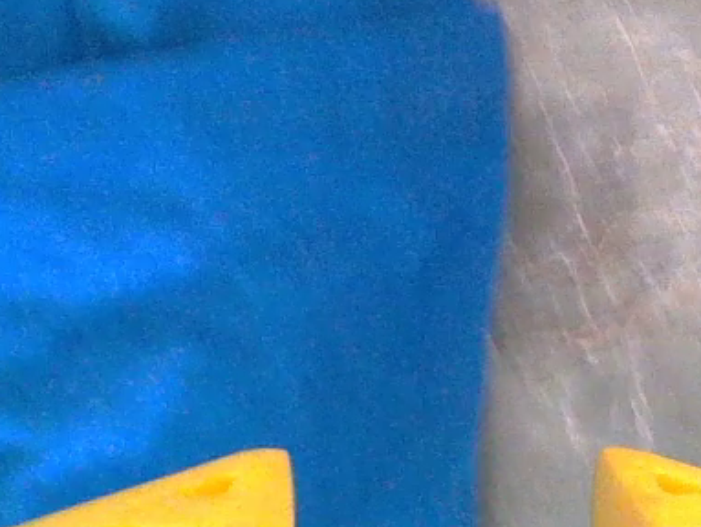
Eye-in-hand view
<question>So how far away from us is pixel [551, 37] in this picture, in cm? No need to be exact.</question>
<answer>About 15 cm from the camera.</answer>
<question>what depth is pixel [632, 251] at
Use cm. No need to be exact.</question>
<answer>Its depth is about 15 cm.</answer>
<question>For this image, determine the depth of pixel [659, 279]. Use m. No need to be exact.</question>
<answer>It's roughly 0.15 m from the lens.</answer>
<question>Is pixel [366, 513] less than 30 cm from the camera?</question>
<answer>Yes</answer>
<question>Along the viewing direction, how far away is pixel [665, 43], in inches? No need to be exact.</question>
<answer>6 in from the camera.</answer>
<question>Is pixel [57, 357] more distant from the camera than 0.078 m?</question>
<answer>Yes</answer>
